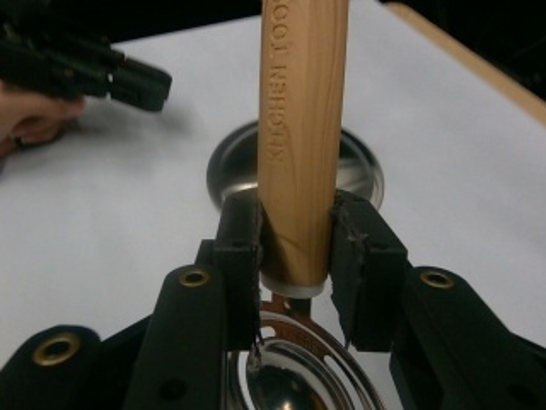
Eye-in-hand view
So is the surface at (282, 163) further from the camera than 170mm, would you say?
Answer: no
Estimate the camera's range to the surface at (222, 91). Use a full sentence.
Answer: Along the camera's viewing axis, the surface at (222, 91) is 39cm out.
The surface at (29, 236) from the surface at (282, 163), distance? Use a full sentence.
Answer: Taking depth into account, the surface at (29, 236) and the surface at (282, 163) are 26cm apart.
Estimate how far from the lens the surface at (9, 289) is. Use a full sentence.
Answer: The surface at (9, 289) has a depth from the camera of 24cm.
